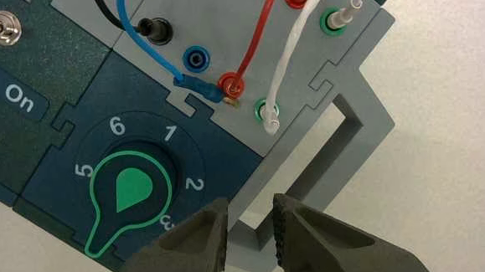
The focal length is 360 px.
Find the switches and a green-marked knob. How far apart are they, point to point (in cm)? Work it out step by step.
Switches: pixel (4, 27), depth ≈ 17.7 cm
Green-marked knob: pixel (131, 189), depth ≈ 17.9 cm
Offset in the image plane ≈ 10.3 cm
Depth offset = 17.9 - 17.7 = 0.2 cm
Total distance = √(offset in the image plane² + depth offset²) = √(10.3² + 0.2²) = 10.3 cm
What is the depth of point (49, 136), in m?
0.194
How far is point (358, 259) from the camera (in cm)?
8.2
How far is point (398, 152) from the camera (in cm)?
28.9
